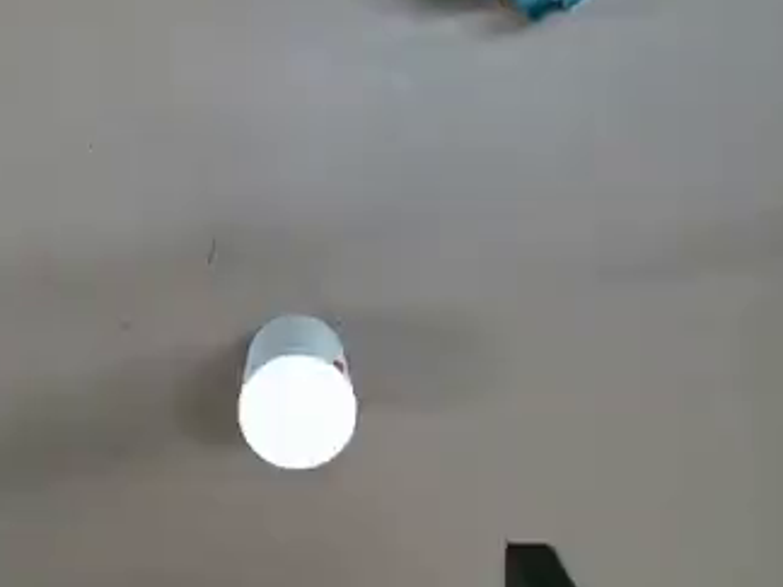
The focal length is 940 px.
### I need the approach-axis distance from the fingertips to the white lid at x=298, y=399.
approximately 27.8 cm

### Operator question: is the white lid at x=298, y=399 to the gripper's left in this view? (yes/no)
no

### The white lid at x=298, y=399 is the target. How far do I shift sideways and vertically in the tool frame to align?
1.2 cm to the right; 6.0 cm down

